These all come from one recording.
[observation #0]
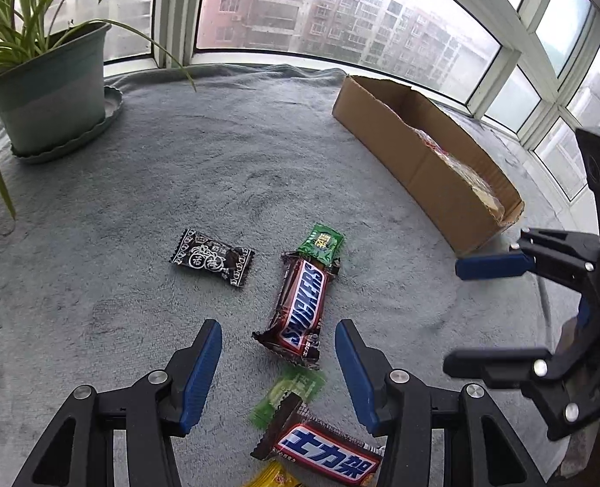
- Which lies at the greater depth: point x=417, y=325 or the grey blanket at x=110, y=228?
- Point x=417, y=325 is deeper.
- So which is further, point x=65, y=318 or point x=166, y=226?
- Farther: point x=166, y=226
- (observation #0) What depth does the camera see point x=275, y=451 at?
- Depth: 4.1 inches.
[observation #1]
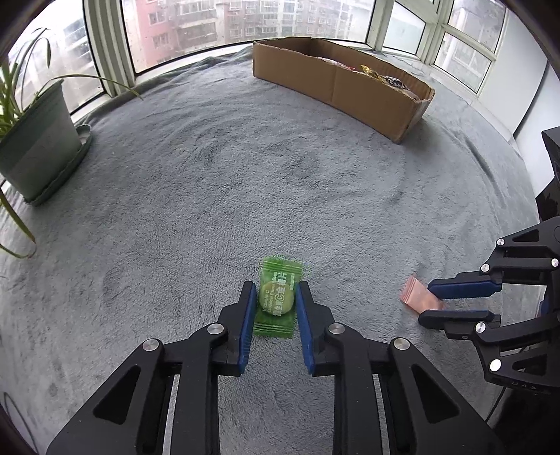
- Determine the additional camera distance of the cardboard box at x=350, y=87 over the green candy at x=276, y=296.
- Roughly 3.2 inches.
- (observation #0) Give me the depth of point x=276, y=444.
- Close to 4.2 inches.
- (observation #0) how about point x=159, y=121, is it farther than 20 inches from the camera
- no
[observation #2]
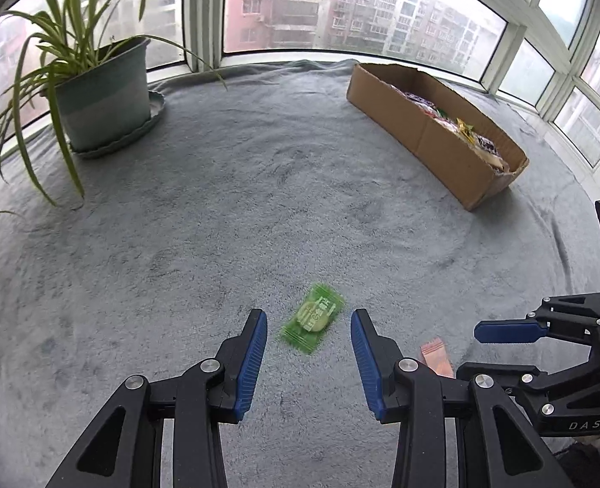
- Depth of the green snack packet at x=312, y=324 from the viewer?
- The camera is 6.7 inches from the green snack packet at x=312, y=324.
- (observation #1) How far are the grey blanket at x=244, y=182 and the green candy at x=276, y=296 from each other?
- Roughly 3.7 inches.
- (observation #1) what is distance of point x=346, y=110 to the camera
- It's about 9.1 inches away.
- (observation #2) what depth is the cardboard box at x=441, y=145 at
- I'd say 9.9 inches.
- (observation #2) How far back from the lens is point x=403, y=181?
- Roughly 10.5 inches.
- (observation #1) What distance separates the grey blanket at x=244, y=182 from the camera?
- The depth is 6.7 inches.
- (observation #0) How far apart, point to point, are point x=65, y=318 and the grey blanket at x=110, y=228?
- Around 2.9 inches, point to point.
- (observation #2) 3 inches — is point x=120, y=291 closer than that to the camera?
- no
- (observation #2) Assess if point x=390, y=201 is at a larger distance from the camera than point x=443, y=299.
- yes
